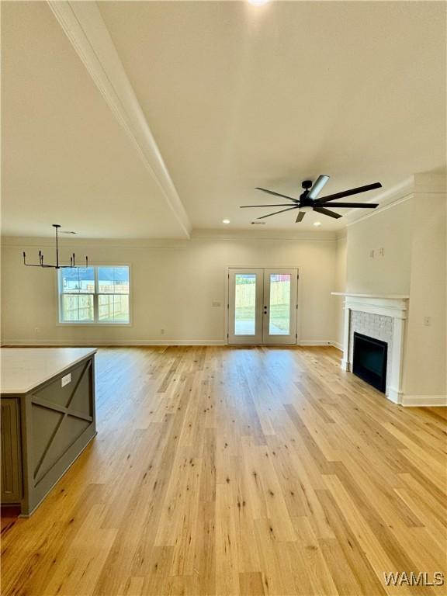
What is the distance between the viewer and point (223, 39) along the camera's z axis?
1481 millimetres

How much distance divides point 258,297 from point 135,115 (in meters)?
5.26

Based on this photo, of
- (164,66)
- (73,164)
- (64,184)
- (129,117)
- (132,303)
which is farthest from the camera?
(132,303)

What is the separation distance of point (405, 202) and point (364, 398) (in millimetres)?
2844

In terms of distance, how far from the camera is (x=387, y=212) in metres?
3.96

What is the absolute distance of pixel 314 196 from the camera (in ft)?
10.3

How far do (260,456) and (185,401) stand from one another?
4.72 feet

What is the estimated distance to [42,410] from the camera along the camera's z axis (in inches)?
73.9

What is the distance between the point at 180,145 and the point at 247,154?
0.74 metres

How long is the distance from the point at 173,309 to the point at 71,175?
4288mm

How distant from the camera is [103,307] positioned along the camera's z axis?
691cm

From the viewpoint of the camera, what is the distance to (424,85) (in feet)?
5.99

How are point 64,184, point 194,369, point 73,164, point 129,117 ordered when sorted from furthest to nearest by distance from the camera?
point 194,369, point 64,184, point 73,164, point 129,117

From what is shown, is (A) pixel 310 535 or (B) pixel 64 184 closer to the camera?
(A) pixel 310 535

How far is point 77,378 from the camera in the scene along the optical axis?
2.37 meters

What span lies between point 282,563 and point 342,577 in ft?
1.03

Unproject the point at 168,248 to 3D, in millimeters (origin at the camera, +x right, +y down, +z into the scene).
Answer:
(-1481, -1315, 6750)

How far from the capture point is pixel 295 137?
2.49 m

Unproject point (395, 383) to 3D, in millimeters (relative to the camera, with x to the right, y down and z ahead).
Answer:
(2434, 1214, 3582)

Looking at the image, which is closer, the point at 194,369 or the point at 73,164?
the point at 73,164

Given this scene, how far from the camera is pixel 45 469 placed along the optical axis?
1894 millimetres

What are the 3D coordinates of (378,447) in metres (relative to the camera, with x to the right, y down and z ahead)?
(1.52, 1.46, 2.48)
